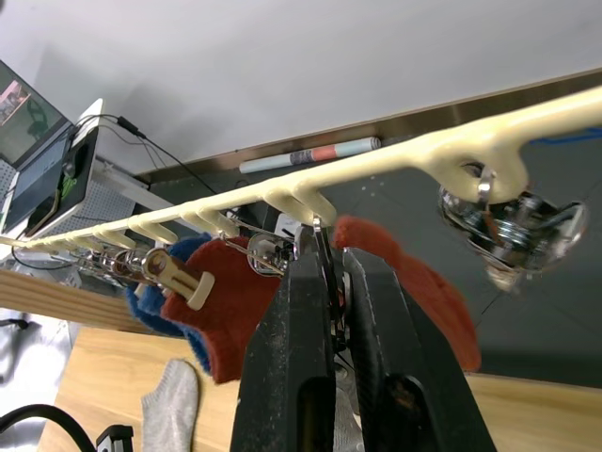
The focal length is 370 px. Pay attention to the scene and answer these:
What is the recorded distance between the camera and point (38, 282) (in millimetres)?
481

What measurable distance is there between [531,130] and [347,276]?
48 mm

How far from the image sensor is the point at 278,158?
1.368m

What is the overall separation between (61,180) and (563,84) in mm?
1359

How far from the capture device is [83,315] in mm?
528

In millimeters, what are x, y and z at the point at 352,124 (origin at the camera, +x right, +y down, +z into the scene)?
(167, -321, 1183)

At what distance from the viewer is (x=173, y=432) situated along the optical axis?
0.409 metres

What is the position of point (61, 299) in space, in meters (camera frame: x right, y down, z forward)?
(-0.330, 0.104, 0.501)

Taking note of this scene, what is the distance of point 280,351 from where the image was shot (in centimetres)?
6.3

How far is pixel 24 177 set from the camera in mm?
1228

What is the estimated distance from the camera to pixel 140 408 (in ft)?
1.530

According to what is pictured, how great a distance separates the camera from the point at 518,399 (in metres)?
0.250

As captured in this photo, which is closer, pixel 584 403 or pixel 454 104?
pixel 584 403

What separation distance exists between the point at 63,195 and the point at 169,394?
2.613ft

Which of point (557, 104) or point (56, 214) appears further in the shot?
point (56, 214)

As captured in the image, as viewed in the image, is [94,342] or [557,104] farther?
[94,342]

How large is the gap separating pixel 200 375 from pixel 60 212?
766 millimetres
